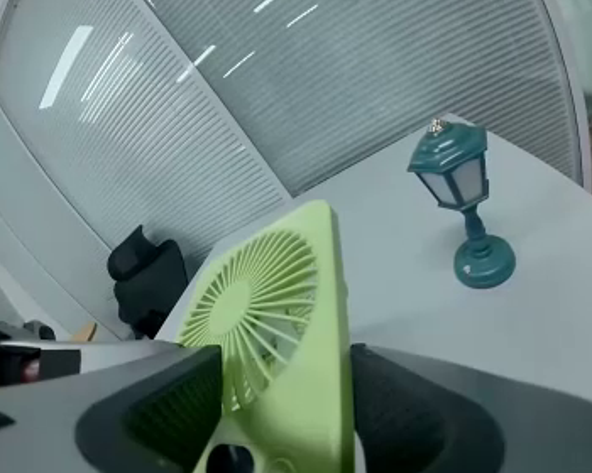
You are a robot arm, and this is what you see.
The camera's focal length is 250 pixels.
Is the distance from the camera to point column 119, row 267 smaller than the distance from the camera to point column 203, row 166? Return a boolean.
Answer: false
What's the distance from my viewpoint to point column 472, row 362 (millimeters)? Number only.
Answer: 211
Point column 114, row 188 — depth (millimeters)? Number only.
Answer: 1017
